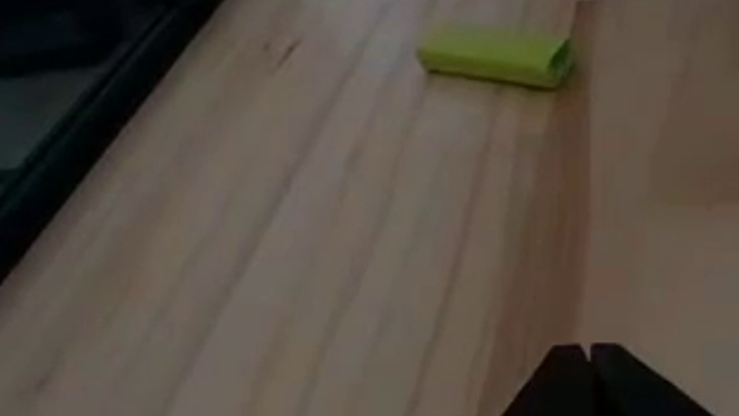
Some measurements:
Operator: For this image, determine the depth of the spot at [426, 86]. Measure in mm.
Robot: Around 378 mm.
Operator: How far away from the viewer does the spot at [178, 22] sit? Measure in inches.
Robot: Around 20.0 in.
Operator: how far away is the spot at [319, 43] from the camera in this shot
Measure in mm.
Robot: Around 447 mm.
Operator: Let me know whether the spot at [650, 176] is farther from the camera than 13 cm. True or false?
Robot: True.
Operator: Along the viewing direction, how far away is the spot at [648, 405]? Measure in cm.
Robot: Around 7.7 cm.
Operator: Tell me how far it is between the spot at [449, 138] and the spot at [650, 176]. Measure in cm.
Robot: Around 9.6 cm.
